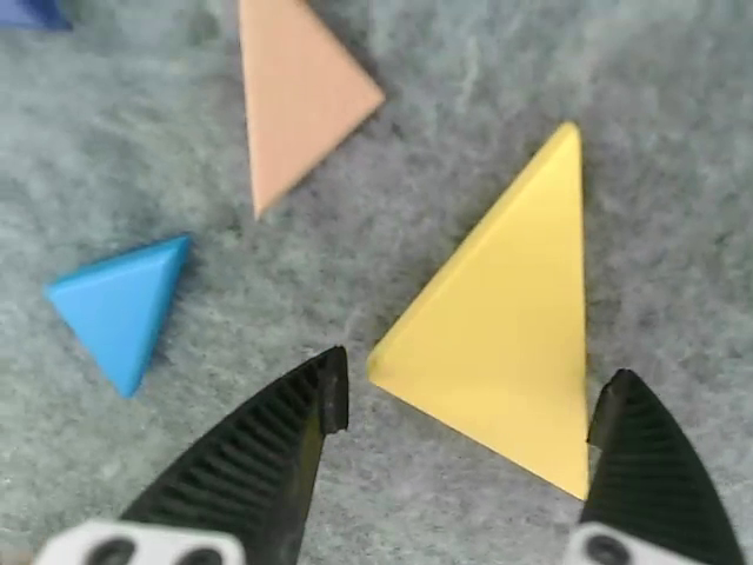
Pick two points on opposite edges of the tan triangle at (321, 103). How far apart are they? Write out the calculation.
True span ≈ 2.7 cm
Opposite edges: (246, 109), (385, 98)
Span in pixels = √((385 − 246)² + (109 − 98)²) = 139 px
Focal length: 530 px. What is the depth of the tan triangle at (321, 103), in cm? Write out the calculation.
Distance = focal length × true span / span in pixels = 530 × 2.7 / 139 = 10.3 cm
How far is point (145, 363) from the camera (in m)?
0.132
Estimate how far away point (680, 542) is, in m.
0.076
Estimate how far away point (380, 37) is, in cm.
9.7
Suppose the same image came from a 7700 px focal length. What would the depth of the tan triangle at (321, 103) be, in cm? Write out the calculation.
Distance = focal length × true span / span in pixels = 7700 × 2.7 / 139 = 149.6 cm
